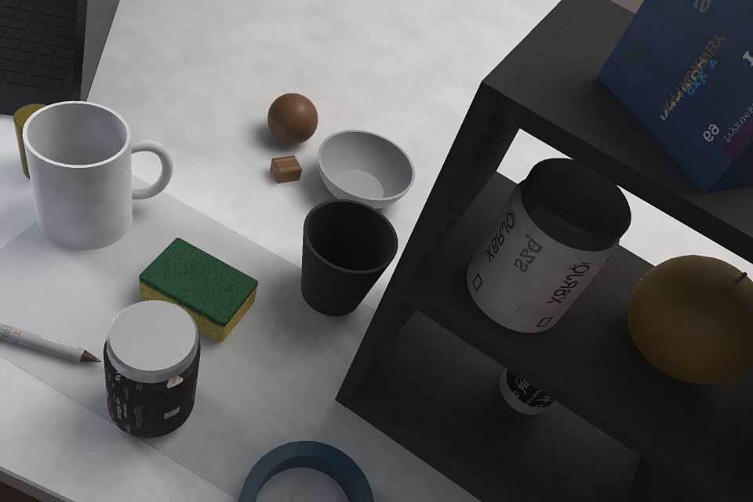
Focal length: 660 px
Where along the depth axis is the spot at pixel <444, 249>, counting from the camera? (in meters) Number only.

0.470

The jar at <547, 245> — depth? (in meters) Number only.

0.377

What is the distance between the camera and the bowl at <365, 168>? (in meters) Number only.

0.754

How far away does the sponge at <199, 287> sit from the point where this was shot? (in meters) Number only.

0.563

